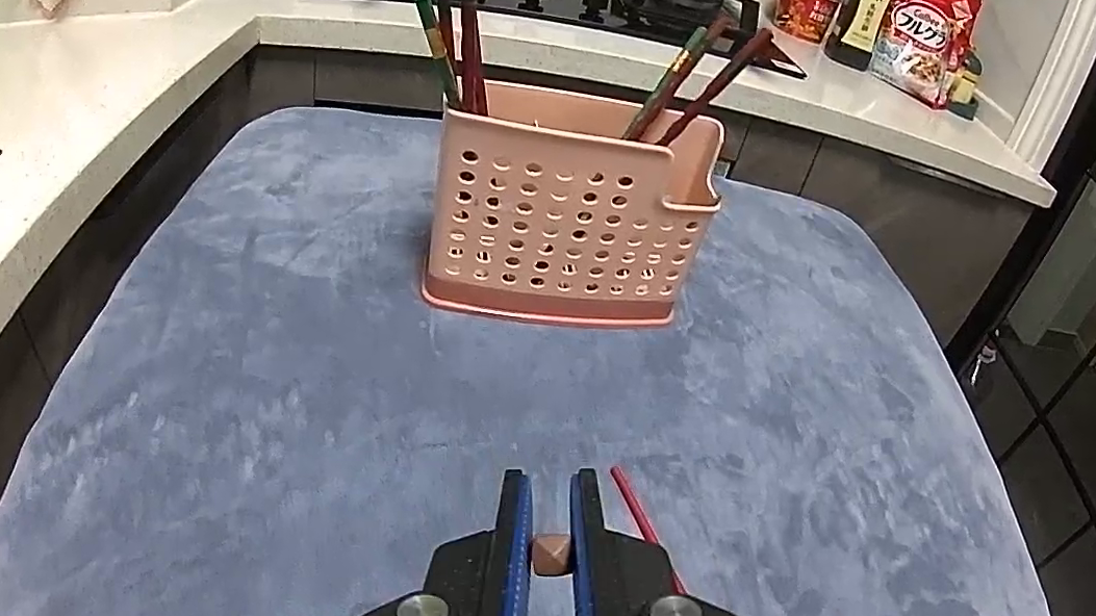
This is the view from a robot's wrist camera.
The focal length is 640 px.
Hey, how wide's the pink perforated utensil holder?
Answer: 17.9 centimeters wide.
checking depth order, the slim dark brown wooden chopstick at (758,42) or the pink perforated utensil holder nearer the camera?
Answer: Closer: the slim dark brown wooden chopstick
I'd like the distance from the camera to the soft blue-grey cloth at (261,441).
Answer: Around 32.7 centimeters.
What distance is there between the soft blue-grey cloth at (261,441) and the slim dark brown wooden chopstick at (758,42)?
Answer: That's roughly 35.7 centimeters.
